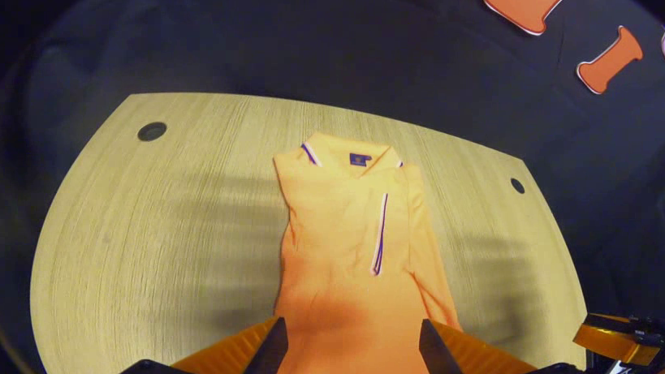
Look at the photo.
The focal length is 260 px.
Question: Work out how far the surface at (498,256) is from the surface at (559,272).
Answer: It comes to 23.5 centimetres.

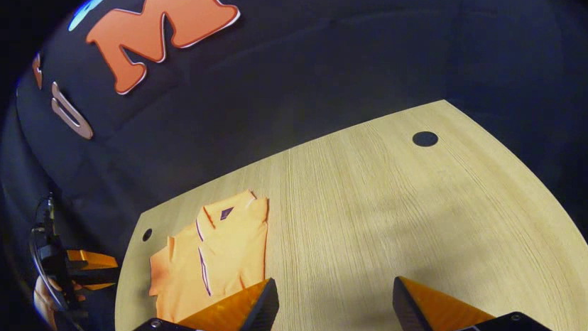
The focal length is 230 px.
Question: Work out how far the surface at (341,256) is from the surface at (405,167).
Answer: It comes to 21.2 centimetres.

